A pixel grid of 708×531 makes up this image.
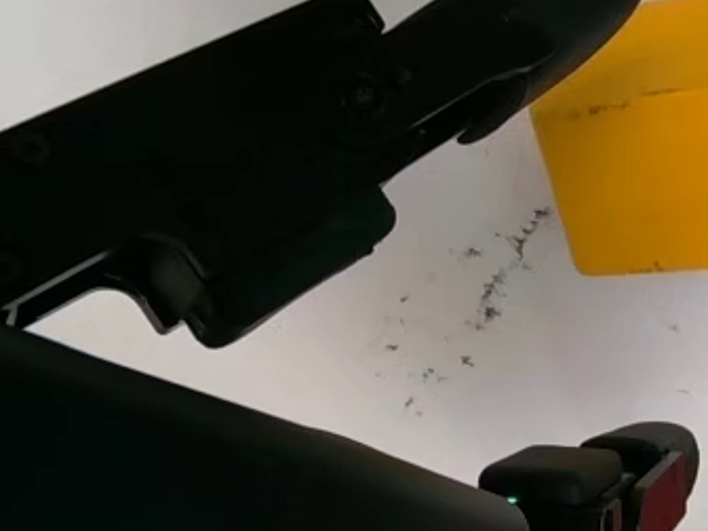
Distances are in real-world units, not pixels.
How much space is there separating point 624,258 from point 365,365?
16.0 cm

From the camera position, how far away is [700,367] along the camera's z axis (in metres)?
0.28

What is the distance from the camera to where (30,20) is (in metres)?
0.28

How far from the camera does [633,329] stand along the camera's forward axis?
0.906ft

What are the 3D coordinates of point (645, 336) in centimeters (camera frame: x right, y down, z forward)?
(10.1, 2.4, 27.6)

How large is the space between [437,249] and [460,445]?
0.11 m

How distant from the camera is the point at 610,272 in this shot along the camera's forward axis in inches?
7.98

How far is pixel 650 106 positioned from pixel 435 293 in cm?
13.9

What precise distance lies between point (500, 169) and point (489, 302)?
0.06 m

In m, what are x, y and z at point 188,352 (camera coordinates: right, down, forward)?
(-0.071, 0.038, 0.372)

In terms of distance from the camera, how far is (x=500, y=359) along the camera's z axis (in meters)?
0.31

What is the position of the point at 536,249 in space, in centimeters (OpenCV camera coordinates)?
(6.0, -0.5, 26.8)

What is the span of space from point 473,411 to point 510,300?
6.9cm

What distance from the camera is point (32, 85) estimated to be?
29.8 cm

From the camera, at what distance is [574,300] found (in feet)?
0.91

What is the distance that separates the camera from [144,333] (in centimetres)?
37.4

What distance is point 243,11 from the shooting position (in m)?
0.25
